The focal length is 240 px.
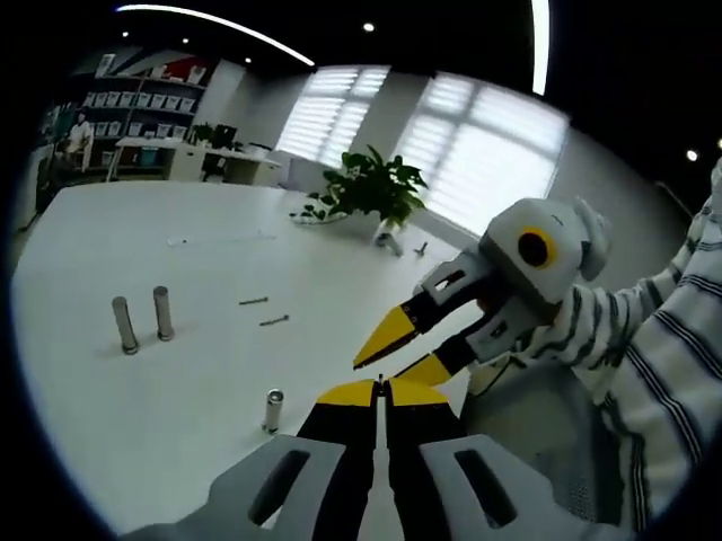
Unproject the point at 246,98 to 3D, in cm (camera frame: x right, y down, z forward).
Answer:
(-292.7, -397.2, 363.0)

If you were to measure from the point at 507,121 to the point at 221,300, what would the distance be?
114.88 inches

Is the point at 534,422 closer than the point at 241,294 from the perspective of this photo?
Yes

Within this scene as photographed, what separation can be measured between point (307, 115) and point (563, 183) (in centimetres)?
383.9

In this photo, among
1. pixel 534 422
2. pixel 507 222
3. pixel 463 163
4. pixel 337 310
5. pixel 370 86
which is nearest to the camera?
pixel 507 222

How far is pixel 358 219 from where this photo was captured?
944 mm

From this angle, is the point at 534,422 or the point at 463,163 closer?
the point at 534,422

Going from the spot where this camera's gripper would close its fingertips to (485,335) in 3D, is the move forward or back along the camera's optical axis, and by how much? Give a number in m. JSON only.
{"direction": "forward", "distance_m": 0.031}

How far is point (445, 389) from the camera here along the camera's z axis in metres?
0.342

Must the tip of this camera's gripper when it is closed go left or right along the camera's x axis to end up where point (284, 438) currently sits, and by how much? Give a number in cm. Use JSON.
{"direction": "left", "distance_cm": 3.2}

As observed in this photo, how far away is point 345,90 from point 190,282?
3.842 metres

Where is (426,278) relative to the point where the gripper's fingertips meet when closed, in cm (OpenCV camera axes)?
(3.2, -5.7, 5.3)

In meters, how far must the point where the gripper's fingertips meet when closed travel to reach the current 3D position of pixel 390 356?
0.263

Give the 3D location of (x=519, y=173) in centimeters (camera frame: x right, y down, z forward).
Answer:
(147.7, -107.9, 201.3)

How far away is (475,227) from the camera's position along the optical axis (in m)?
2.310

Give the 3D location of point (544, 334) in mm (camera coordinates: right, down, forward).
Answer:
(161, 56, 186)

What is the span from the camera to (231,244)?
0.459 metres

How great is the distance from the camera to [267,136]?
372.3 cm

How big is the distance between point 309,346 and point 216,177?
4.028 metres

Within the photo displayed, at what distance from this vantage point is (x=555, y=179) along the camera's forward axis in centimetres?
182.4

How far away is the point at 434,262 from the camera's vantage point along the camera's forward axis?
1112 mm

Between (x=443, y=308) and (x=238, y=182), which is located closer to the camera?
(x=443, y=308)

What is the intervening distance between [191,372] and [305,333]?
0.178m

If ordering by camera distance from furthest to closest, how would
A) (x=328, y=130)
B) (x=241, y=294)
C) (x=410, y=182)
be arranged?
1. (x=328, y=130)
2. (x=410, y=182)
3. (x=241, y=294)

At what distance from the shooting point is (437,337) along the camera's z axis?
48.3cm

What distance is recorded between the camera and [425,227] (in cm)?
249.5

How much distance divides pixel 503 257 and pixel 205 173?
13.840 feet
